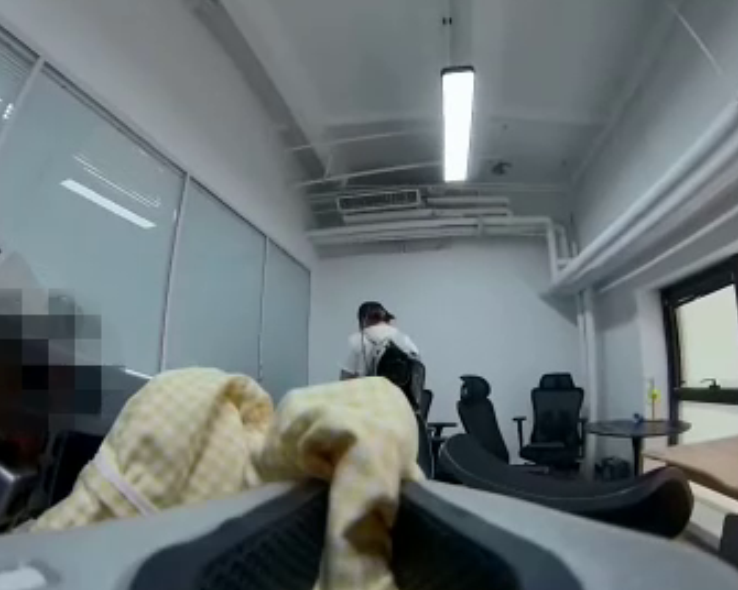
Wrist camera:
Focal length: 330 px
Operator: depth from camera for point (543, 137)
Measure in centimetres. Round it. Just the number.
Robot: 316
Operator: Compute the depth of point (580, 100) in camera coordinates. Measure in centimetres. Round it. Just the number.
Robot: 257
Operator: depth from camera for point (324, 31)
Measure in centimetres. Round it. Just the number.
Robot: 220
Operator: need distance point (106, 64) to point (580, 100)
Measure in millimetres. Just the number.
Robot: 3602
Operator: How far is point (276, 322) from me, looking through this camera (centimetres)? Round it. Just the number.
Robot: 327
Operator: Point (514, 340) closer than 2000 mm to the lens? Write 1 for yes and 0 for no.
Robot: 0
